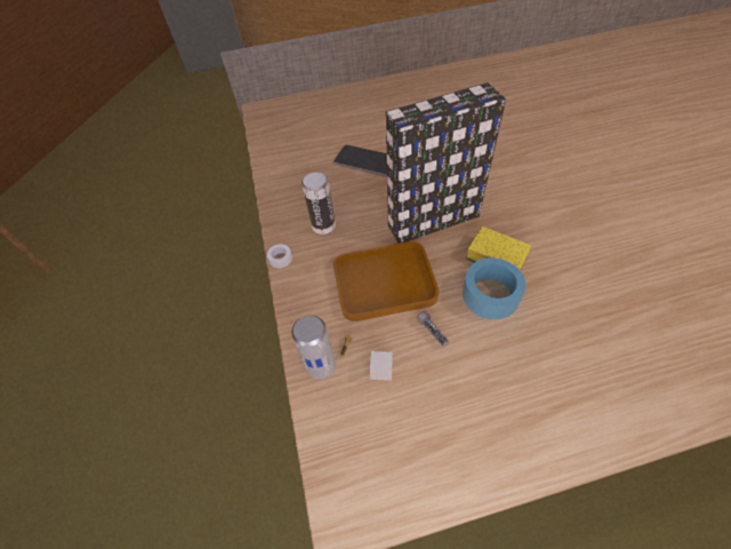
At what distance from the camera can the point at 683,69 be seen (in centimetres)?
122.1

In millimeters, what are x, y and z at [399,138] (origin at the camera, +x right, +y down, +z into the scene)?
(55, -219, 683)

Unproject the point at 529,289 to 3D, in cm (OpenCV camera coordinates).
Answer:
(31.4, 3.0, 80.9)

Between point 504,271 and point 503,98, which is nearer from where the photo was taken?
point 503,98

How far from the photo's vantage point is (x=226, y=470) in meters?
1.527

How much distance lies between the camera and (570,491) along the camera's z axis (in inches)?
56.15

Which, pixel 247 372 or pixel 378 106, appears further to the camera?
pixel 247 372

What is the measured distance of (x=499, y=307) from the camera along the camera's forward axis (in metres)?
0.740

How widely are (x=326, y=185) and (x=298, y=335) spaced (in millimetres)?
330

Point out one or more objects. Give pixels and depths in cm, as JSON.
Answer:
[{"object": "box", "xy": [440, 159], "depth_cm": 74.9}, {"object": "can", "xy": [314, 347], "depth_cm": 62.7}]

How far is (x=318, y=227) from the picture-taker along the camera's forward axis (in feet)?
2.957

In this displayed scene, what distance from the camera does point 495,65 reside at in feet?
4.235

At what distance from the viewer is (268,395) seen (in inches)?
66.35

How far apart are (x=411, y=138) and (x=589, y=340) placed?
1.530ft

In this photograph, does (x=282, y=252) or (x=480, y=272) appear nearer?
(x=480, y=272)

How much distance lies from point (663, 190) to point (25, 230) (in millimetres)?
2883

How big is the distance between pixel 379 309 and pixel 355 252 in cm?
14.6

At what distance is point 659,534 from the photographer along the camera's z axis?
4.398 ft
